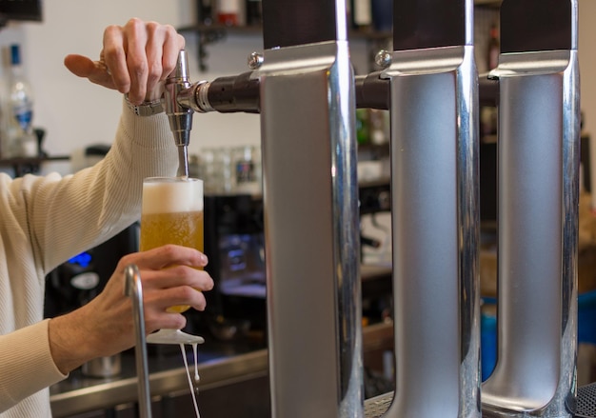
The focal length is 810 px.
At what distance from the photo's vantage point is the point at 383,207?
10.7ft

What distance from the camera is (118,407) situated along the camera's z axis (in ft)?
7.60

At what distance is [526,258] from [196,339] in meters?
0.26

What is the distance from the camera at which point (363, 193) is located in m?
3.26

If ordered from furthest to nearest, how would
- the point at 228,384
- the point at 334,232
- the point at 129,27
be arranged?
the point at 228,384
the point at 129,27
the point at 334,232

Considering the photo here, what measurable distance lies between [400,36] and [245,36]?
3027 mm

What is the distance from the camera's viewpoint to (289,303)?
0.46 metres

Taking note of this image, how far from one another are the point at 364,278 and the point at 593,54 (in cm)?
167

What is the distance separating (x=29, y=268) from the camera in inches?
55.2

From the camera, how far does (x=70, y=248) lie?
1403mm

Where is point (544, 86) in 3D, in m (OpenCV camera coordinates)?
(0.17, -0.09, 0.56)

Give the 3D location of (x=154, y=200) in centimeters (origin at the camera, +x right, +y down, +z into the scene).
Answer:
(-12, -1, 67)

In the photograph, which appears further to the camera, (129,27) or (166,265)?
(129,27)

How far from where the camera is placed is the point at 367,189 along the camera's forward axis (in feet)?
10.8

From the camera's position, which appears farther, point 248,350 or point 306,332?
point 248,350

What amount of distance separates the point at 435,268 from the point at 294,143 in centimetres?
12

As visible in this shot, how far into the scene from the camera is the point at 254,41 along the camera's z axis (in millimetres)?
3512

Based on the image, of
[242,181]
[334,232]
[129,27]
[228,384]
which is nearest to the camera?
[334,232]

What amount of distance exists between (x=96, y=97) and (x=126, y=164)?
186 centimetres

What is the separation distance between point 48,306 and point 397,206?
6.83 ft

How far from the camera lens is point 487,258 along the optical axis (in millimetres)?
3307

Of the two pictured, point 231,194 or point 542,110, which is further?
point 231,194

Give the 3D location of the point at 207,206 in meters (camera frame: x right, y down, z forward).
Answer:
(-0.31, -0.01, 2.73)
